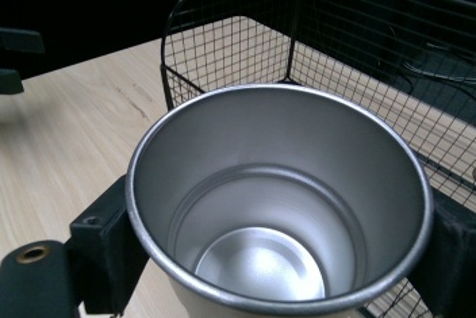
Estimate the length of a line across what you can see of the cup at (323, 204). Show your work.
True size ≈ 6.6 cm
Edge pixels: (127, 204), (432, 204)
Size in the image = 432 - 127 = 305 px
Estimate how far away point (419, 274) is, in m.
0.070
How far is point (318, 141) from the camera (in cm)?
9.7
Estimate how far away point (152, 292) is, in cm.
24.2
